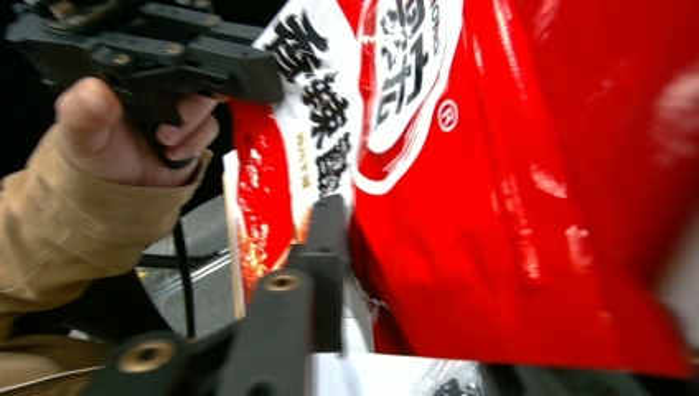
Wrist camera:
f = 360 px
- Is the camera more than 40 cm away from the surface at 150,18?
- no
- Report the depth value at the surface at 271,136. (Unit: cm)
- The depth is 17.5 cm.
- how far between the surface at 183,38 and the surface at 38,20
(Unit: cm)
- Close to 6.4 cm.
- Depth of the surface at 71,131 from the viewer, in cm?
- Close to 18.5 cm.
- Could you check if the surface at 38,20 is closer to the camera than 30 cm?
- yes
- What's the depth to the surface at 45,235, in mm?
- Its depth is about 250 mm.
